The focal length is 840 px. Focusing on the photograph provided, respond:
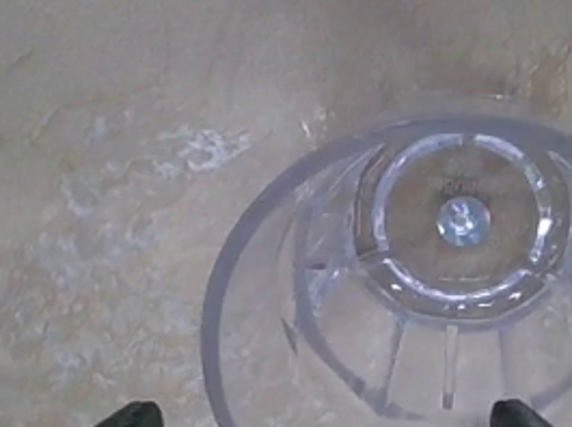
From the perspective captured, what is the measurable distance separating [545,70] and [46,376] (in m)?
0.168

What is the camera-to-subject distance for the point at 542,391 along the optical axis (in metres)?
0.225

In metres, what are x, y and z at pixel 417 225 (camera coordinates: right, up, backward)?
(0.035, -0.003, -0.219)

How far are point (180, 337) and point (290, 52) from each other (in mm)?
87

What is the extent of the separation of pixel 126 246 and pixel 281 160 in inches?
2.03

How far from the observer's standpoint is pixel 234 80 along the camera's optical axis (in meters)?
0.218

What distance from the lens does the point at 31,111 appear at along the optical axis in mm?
232

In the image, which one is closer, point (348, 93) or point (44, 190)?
point (348, 93)

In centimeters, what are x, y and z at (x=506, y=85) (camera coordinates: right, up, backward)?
(5.4, 3.1, -20.4)

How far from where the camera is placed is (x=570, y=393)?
22.3 centimetres

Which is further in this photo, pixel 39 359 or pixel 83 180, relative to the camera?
pixel 39 359

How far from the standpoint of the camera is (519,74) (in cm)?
20.3

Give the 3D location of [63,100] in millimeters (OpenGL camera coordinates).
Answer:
(-58, 29, -230)

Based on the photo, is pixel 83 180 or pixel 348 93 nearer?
pixel 348 93

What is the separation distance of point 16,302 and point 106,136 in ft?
0.195

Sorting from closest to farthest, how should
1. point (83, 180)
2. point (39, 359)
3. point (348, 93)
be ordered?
point (348, 93)
point (83, 180)
point (39, 359)

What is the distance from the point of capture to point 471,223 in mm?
216

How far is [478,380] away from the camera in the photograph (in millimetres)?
228

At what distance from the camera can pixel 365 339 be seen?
23.1 centimetres

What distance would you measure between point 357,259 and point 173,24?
0.250ft

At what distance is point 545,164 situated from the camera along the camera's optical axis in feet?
0.682

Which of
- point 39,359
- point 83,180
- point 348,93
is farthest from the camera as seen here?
point 39,359

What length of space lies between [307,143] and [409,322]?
5.6 centimetres
